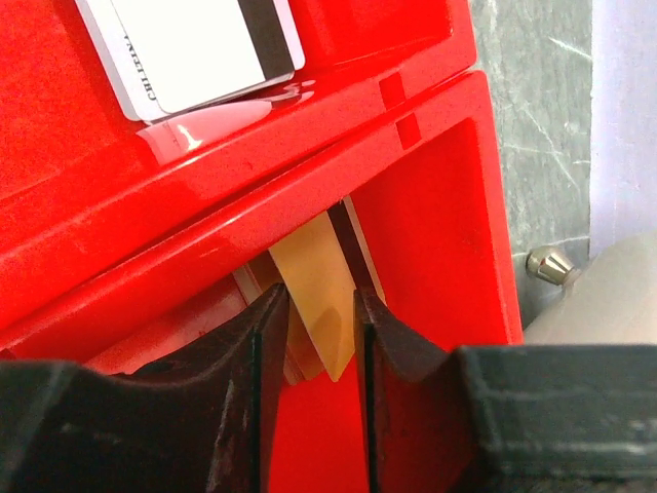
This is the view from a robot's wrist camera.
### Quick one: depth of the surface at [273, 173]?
roughly 8.0cm

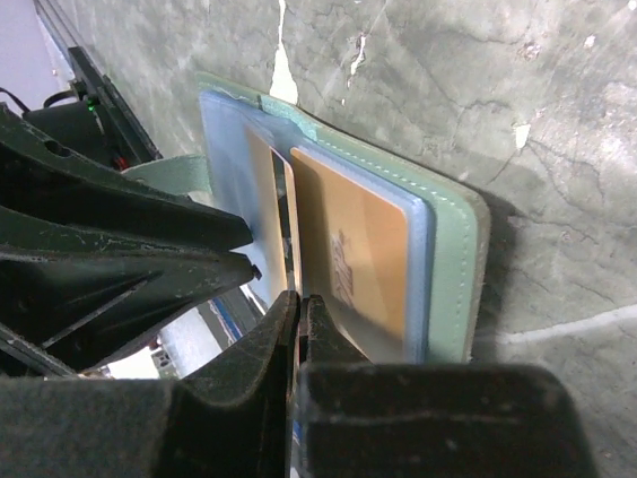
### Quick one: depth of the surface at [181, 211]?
roughly 18.2cm

